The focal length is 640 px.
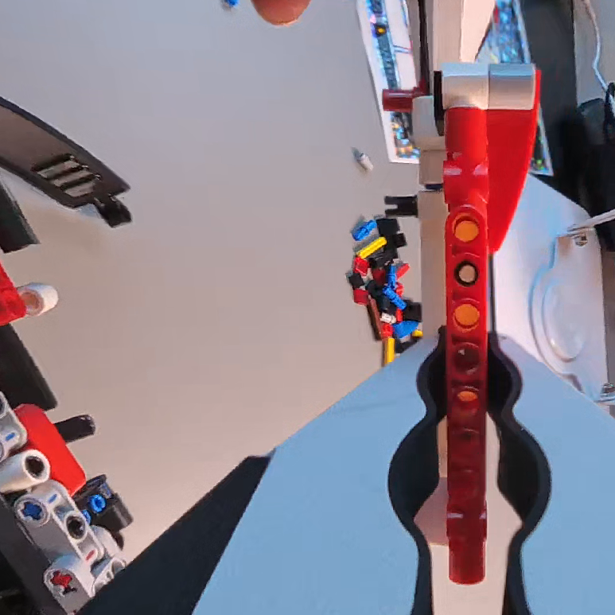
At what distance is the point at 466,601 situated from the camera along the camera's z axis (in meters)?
0.362

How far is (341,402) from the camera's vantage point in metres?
0.109

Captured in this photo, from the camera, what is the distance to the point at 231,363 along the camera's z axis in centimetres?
30.6

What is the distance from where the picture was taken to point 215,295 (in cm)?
30.9

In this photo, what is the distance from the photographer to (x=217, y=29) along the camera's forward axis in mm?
342

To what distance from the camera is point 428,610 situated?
69mm

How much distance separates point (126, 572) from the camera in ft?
0.266

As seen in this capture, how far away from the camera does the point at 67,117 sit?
0.949 ft
